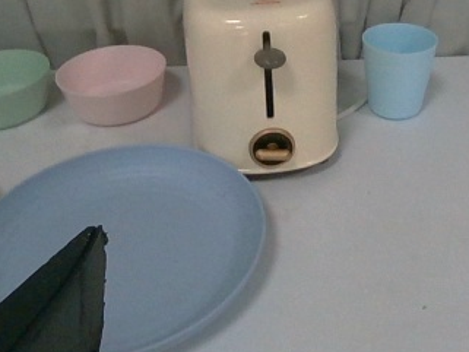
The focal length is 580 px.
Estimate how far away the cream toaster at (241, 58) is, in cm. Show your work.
True span: about 12.7 cm
Edge pixels: (187, 64), (337, 50)
Apparent span = sqrt((337 - 187)^2 + (64 - 50)^2) = 151 px
Distance from the camera = focal length * true span / apparent span = 580 * 12.7 / 151 = 48.8 cm
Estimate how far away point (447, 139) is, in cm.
58.8
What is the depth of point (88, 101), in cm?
60.0
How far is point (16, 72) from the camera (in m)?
0.688
